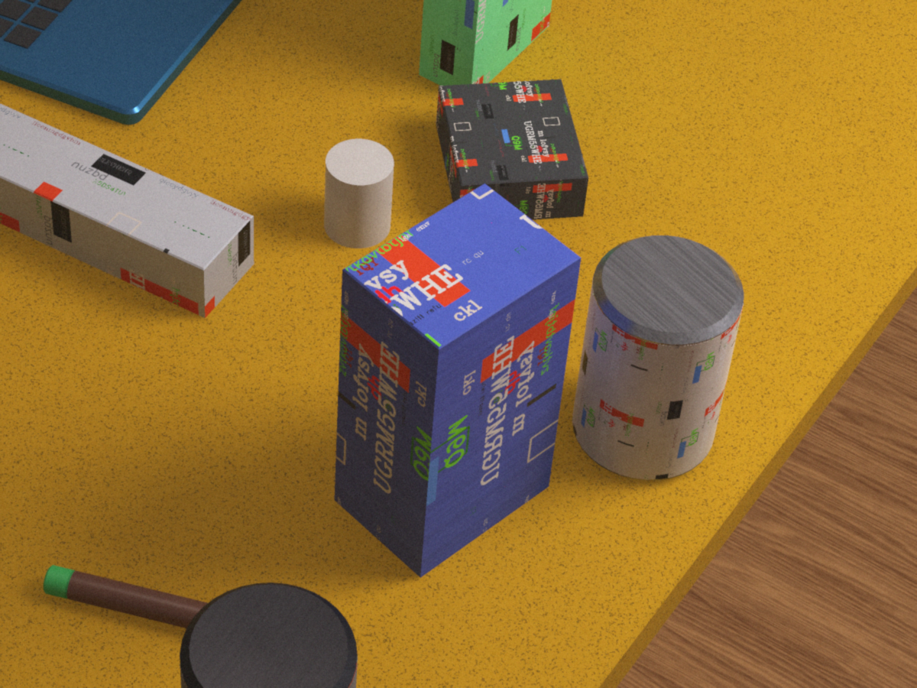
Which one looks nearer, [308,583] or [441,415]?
[441,415]

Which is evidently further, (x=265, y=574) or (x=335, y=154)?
(x=335, y=154)

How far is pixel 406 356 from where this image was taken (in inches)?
40.62

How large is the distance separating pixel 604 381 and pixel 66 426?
27.6 centimetres

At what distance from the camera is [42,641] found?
3.576ft

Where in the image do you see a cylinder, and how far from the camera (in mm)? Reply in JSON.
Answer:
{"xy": [358, 193], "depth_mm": 1250}

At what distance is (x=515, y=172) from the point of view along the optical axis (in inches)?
50.56

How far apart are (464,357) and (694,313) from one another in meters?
0.14

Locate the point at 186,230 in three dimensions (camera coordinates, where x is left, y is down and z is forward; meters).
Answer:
(0.144, -0.060, 1.228)

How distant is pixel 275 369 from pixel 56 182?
160 mm

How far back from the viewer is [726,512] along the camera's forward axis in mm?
1169

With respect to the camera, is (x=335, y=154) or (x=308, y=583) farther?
(x=335, y=154)

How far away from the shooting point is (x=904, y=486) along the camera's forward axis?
207.8 cm

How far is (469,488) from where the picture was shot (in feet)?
3.64

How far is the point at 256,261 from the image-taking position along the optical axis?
4.163 ft

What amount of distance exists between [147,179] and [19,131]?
81 mm

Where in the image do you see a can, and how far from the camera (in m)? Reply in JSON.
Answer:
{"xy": [656, 356], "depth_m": 1.107}

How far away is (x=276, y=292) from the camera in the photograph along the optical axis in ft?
4.11

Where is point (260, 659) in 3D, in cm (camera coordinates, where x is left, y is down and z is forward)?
(8.2, 13.1, 95.8)
